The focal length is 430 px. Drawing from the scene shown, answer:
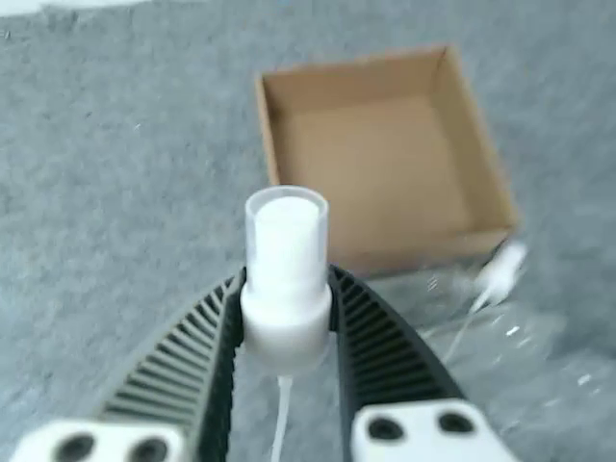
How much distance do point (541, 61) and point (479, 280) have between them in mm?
225

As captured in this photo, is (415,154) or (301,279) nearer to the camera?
(301,279)

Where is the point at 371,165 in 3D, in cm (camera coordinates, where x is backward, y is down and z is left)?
(-35.1, -5.5, -5.2)

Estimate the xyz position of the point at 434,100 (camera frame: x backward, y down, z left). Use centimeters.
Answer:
(-36.7, -11.1, -10.8)

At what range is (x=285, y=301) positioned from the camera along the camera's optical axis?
0.113 m

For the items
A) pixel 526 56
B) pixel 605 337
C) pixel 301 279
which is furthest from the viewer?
pixel 526 56

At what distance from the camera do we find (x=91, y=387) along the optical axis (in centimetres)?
29.0

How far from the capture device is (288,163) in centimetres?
35.3

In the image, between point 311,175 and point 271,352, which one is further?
point 311,175

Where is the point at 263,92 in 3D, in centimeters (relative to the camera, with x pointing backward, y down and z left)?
(-32.3, -10.4, 3.2)

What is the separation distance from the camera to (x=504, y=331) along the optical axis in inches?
11.77

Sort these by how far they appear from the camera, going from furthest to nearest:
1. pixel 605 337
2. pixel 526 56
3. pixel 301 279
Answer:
pixel 526 56 > pixel 605 337 > pixel 301 279

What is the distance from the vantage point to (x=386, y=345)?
0.328 ft

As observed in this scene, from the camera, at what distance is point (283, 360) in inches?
4.73

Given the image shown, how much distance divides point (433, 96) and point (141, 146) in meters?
0.249

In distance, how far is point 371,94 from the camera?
36.4 centimetres

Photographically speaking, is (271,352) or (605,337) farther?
(605,337)

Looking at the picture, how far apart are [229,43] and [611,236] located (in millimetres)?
359

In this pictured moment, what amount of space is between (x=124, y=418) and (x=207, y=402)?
0.015 meters

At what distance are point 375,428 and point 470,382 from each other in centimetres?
23.8

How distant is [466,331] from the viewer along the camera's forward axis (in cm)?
29.7

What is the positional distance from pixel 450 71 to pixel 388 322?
0.921 feet

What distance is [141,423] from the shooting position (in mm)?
79
